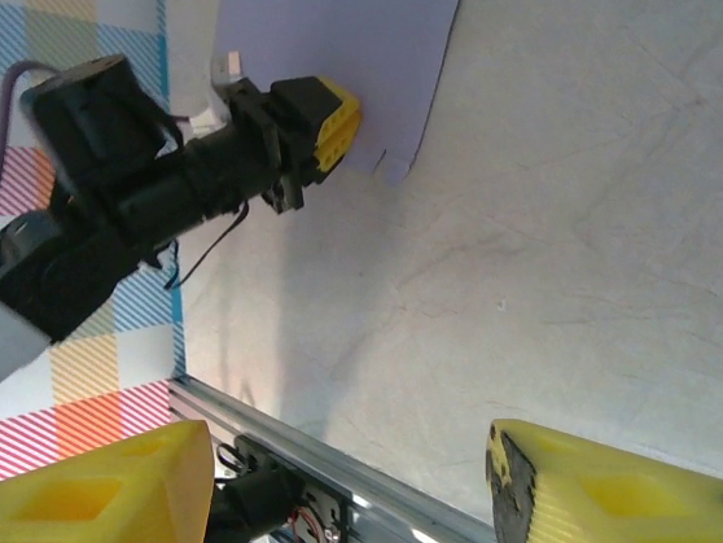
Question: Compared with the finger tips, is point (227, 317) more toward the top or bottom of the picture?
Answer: Point (227, 317) is closer to the top edge than the finger tips.

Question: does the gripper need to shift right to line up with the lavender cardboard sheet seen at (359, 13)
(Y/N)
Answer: Y

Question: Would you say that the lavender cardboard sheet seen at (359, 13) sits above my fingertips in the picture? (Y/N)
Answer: Y.

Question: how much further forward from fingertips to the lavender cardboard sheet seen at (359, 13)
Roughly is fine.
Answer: Something like 16 in.

